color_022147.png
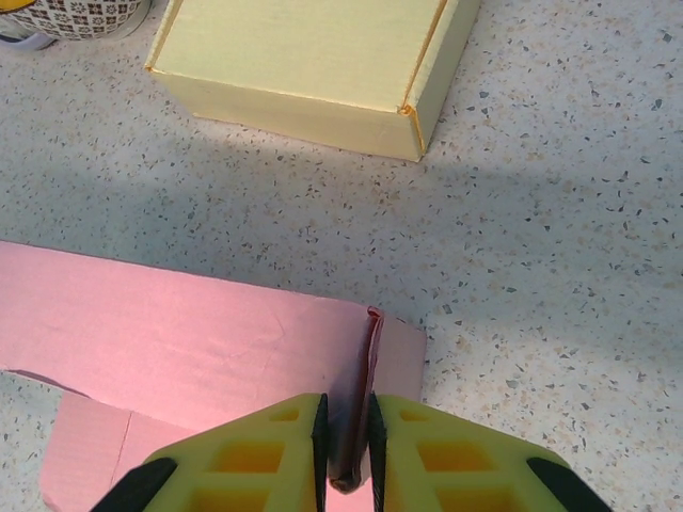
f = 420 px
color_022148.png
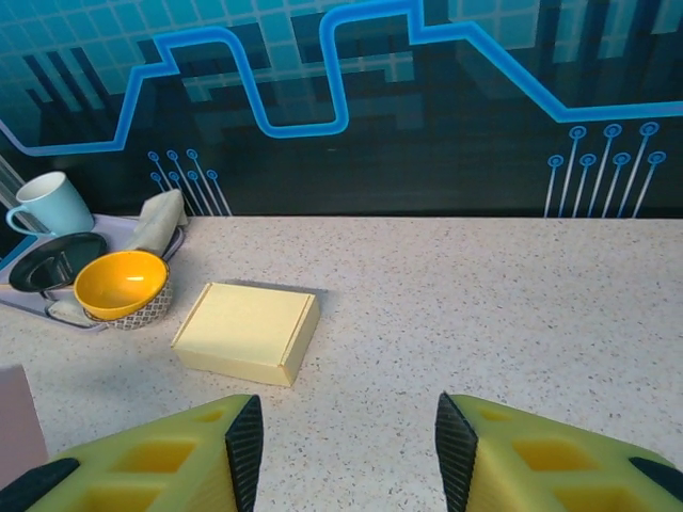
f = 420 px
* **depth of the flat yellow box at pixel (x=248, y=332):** 48.6 cm.
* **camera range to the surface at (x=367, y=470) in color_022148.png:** 39.7 cm.
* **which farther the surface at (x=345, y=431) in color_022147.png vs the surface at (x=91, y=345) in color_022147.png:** The surface at (x=91, y=345) in color_022147.png.
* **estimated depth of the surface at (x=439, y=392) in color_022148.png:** 43.7 cm.
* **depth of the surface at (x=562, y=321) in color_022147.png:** 17.1 cm.
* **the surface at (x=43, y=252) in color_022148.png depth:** 70.8 cm.
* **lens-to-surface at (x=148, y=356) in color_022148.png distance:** 54.4 cm.
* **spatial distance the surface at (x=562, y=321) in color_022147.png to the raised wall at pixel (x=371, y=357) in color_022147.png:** 11.3 cm.
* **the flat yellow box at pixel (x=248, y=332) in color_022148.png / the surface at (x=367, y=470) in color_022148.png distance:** 19.9 cm.
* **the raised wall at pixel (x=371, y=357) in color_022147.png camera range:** 9.5 cm.
